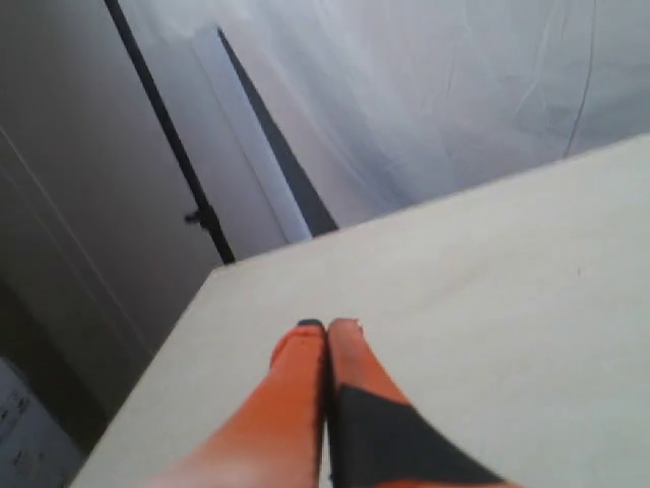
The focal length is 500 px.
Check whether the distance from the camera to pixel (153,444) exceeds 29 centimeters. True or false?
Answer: True.
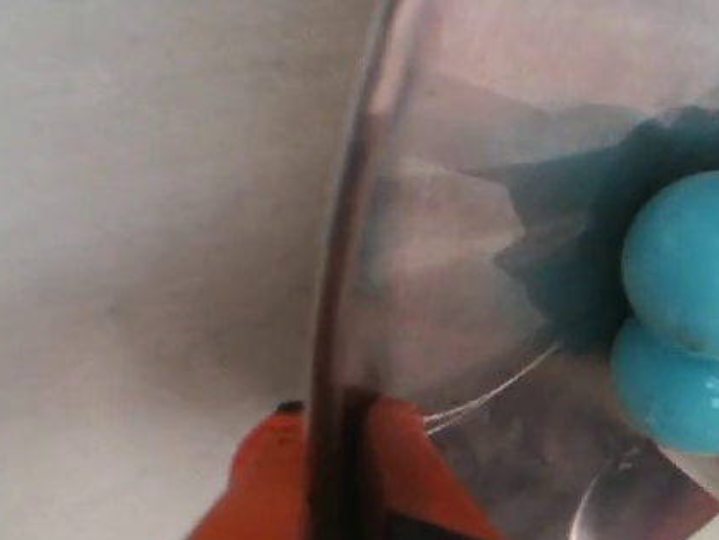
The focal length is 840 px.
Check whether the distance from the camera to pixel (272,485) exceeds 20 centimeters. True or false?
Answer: False.
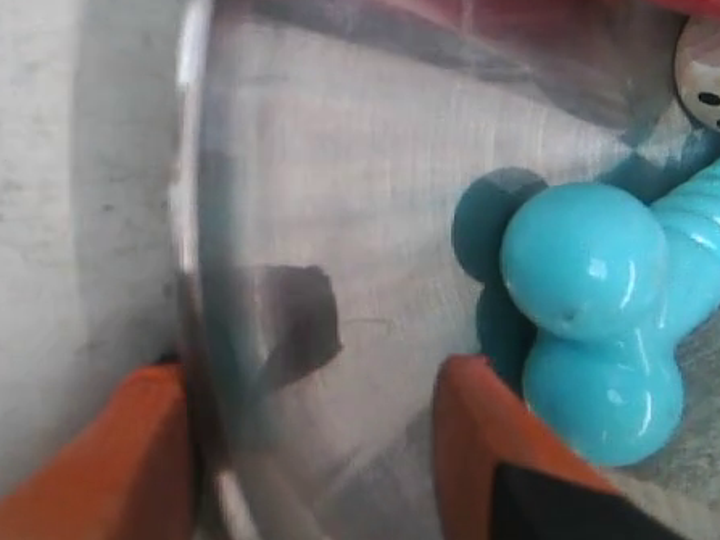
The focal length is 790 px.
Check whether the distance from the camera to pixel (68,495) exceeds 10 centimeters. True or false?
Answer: False.
